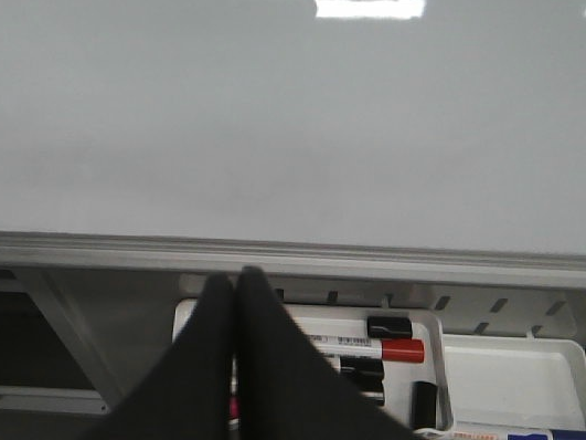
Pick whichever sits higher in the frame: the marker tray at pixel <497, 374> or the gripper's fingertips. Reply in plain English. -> In the frame, the gripper's fingertips appear higher than the marker tray at pixel <497, 374>.
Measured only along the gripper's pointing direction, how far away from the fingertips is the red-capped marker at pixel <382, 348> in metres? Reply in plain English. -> I'd say 0.22 m.
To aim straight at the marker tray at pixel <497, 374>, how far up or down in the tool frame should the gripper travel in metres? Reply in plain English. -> That's 0.22 m down, gripper frame.
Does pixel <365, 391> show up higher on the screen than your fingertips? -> No.
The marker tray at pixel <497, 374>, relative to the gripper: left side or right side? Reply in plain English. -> Right, as far as I can tell.
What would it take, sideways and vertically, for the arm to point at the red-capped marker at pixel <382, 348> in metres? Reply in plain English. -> Roughly 0.11 m right and 0.19 m down.
